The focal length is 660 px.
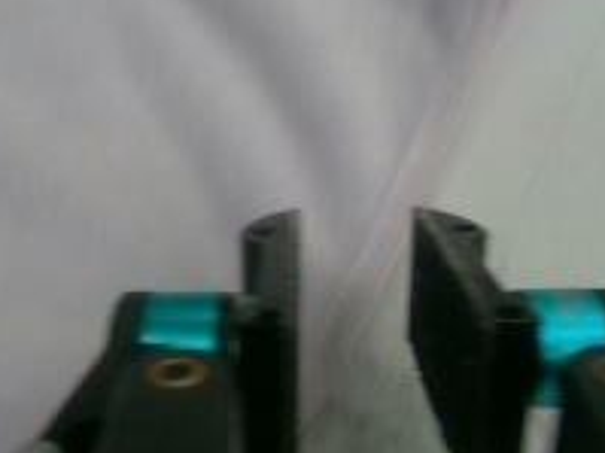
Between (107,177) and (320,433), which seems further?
(107,177)

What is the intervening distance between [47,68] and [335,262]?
98mm

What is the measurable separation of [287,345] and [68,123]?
0.11 m

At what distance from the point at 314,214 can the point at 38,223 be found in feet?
0.20

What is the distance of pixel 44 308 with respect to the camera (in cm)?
13.3

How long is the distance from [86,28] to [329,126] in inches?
2.98

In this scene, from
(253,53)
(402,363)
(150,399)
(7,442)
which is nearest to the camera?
(150,399)

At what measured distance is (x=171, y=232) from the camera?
143mm

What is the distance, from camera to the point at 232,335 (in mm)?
79

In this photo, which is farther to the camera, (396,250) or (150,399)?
(396,250)

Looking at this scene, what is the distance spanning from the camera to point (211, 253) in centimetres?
13.6

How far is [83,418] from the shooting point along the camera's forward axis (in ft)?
0.22

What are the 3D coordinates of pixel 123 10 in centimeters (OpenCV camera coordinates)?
(-5.0, -6.0, 18.5)

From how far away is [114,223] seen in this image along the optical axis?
145mm

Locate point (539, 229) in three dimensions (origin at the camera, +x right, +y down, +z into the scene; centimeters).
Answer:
(5.0, 0.1, 14.2)

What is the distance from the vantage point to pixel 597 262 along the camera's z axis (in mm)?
136

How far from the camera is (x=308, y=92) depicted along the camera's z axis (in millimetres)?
165

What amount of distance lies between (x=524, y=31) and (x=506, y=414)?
0.422 ft

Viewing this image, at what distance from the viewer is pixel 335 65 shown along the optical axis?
0.559ft

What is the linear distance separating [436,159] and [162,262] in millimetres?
66

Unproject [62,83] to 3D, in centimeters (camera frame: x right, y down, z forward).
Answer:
(-6.2, -3.7, 16.9)

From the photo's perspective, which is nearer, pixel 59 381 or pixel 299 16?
pixel 59 381

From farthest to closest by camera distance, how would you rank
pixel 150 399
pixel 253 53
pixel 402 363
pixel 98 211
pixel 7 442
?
pixel 253 53
pixel 98 211
pixel 402 363
pixel 7 442
pixel 150 399
